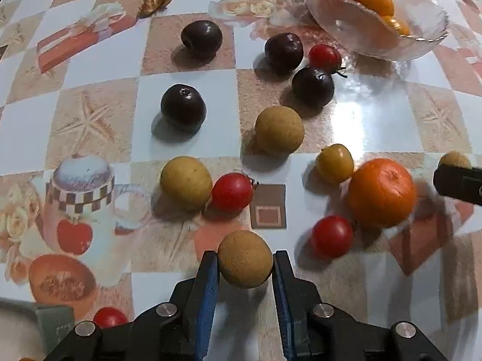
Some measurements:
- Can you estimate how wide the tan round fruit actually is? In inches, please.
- 0.9 inches
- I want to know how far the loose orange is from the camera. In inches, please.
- 4.8 inches
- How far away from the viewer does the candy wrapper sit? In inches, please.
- 6.8 inches
